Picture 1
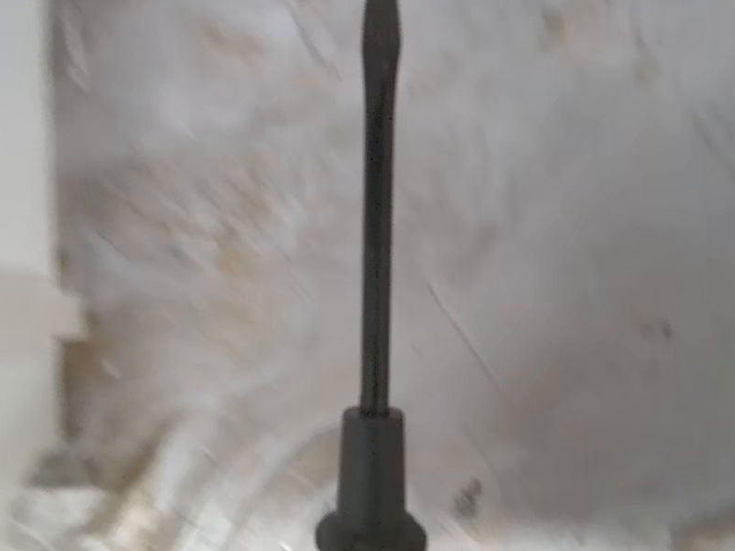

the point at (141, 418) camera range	159 millimeters
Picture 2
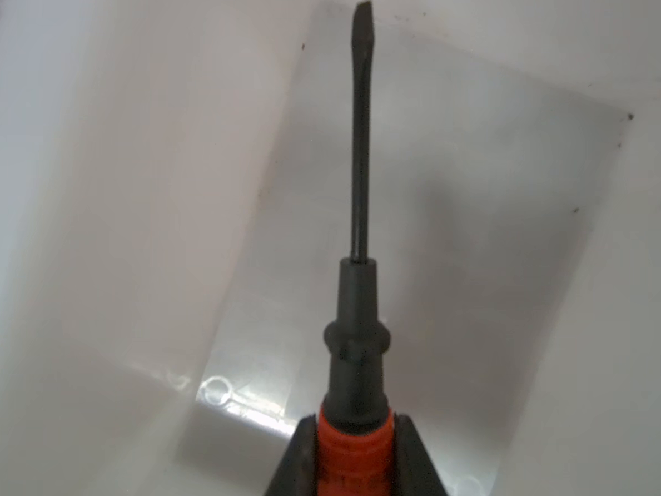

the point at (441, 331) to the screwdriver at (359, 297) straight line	47 millimeters
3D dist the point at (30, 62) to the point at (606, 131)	131 millimeters
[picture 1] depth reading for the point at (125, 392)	159 millimeters
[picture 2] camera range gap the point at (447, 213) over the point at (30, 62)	69 millimeters
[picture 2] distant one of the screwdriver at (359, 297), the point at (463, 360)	The point at (463, 360)
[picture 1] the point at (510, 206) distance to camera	153 millimeters
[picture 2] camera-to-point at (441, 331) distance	116 millimeters
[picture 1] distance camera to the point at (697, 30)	152 millimeters
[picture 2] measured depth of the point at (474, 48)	105 millimeters
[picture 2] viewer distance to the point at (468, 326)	115 millimeters
